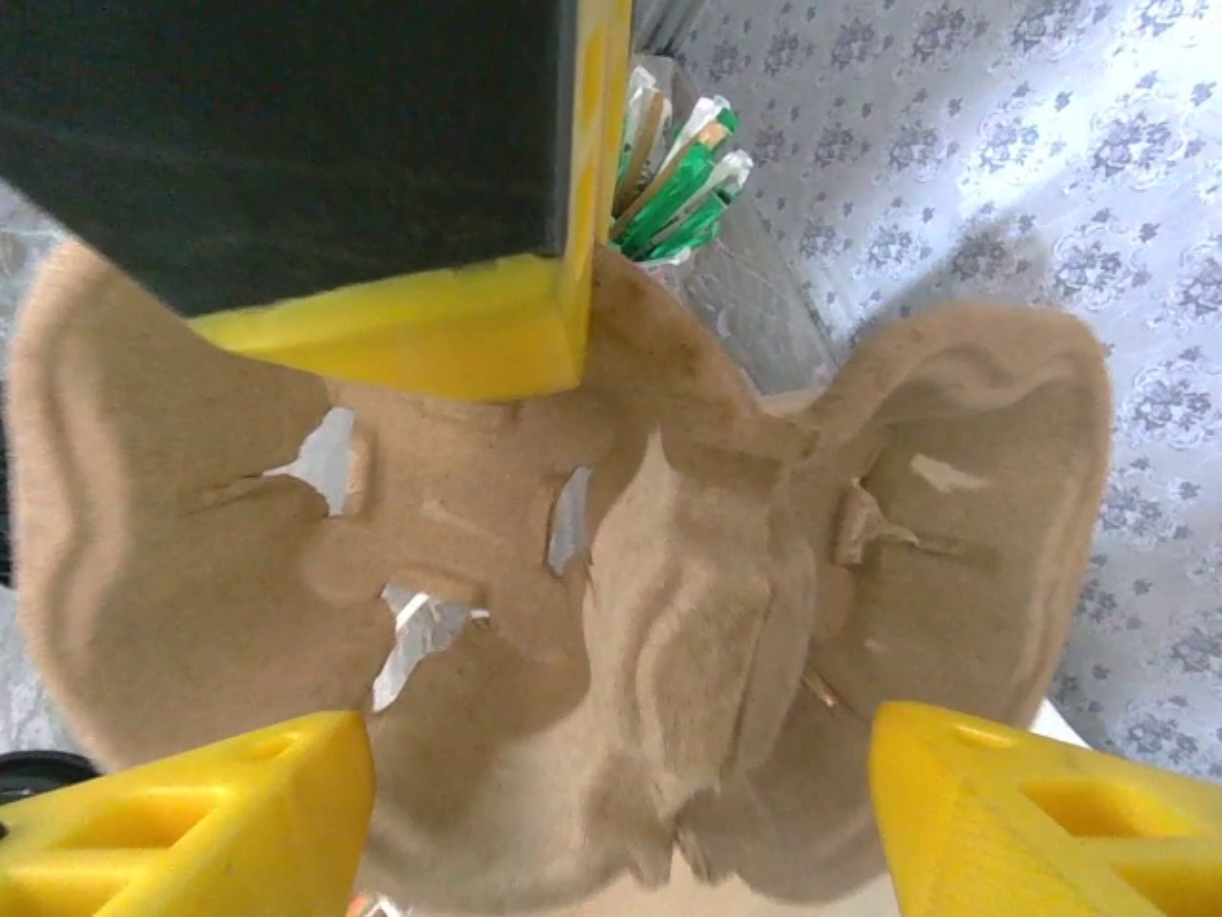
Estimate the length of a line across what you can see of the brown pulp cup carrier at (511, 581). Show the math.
Real span ≈ 17.9 cm
Endpoints: (20, 573), (1076, 592)
Span in the image = sqrt((1076 - 20)^2 + (592 - 573)^2) = 1056 px
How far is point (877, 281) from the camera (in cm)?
70.7
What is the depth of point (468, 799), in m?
0.116
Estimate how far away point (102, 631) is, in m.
0.113
